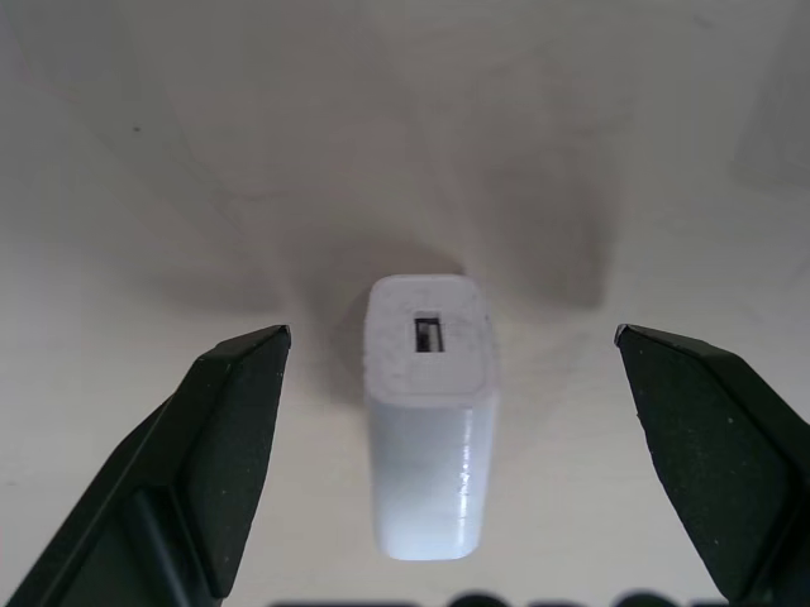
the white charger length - 6.1 centimeters.
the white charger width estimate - 2.2 centimeters.
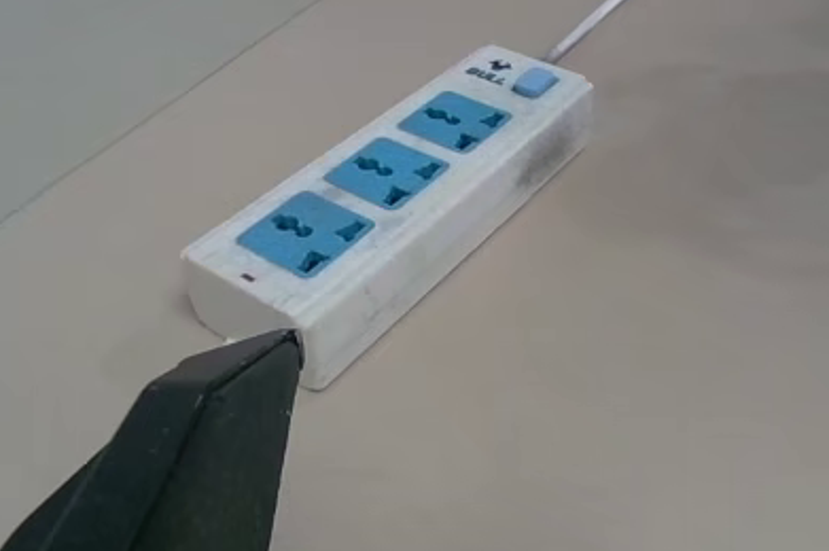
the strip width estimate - 6.2 centimeters.
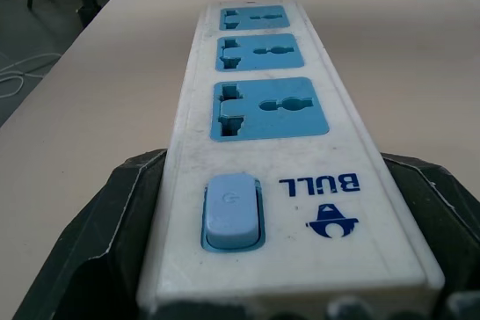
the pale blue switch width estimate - 1.1 centimeters.
